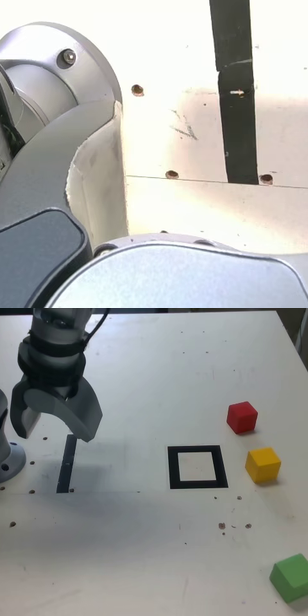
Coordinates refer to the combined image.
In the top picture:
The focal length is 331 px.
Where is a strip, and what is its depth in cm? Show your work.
Location: (236, 67)
Opposite edges: (215, 61), (252, 59)
Size in pixels = sqrt((252 - 215)^2 + (61 - 59)^2) = 37 px
True size ≈ 2.0 cm
Distance = focal length * true size / size in pixels = 331 * 2.0 / 37 = 17.9 cm
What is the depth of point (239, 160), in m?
0.22
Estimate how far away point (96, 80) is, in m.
0.21
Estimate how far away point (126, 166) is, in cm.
25.7
